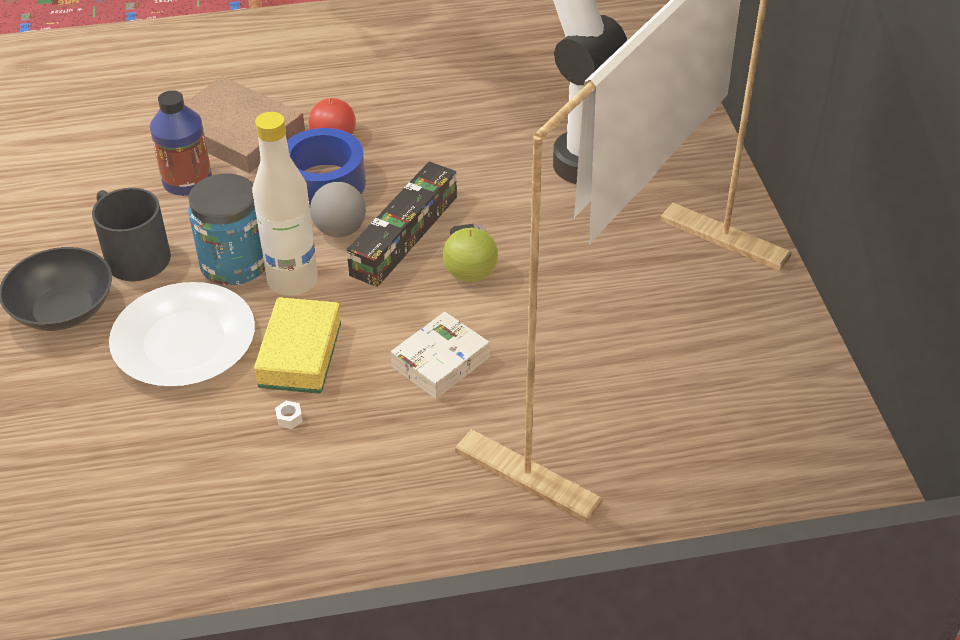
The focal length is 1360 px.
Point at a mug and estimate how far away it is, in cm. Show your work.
Location: (136, 244)
Opposite edges: (121, 189), (141, 279)
Apparent size = sqrt((141 - 121)^2 + (279 - 189)^2) = 92 px
Actual size: about 10.9 cm
Distance from the camera = focal length * actual size / apparent size = 1360 * 10.9 / 92 = 161.1 cm
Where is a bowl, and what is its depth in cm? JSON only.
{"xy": [56, 288], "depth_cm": 158.6}
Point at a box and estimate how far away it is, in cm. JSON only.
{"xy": [237, 121], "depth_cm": 176.5}
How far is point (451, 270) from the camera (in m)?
1.570
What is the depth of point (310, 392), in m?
1.474
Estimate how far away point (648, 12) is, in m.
1.990
